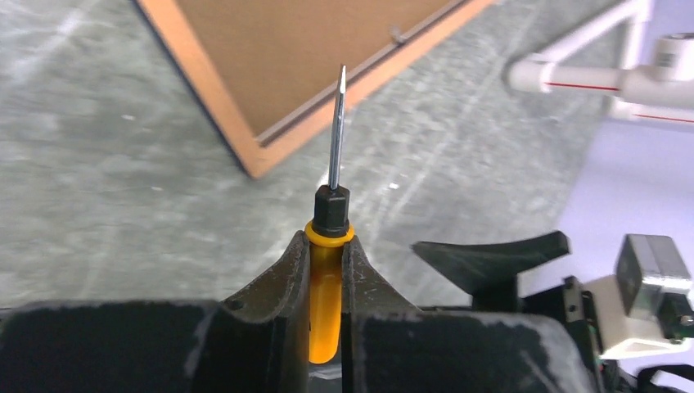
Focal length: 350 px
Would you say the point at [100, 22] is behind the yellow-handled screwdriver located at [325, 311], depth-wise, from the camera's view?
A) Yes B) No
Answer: A
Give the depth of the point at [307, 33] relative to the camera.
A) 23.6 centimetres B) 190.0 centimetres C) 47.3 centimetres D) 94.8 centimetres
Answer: A
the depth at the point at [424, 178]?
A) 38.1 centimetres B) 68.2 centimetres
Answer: A
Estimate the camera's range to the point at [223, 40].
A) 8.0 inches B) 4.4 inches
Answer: A
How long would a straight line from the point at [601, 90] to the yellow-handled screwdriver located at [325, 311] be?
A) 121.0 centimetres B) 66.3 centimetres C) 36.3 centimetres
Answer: C
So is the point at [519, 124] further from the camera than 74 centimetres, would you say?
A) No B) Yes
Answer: A
